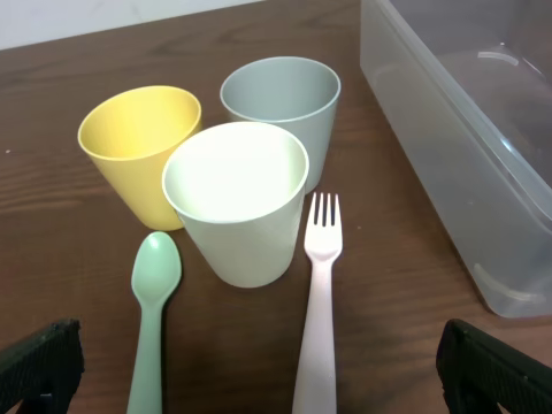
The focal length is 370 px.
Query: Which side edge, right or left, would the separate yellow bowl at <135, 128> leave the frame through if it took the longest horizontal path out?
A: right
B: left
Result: A
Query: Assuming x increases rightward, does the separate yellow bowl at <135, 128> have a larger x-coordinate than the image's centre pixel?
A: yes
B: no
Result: B
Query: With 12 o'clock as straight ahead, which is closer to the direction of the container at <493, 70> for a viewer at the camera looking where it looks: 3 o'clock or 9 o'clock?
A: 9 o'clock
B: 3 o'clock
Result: B
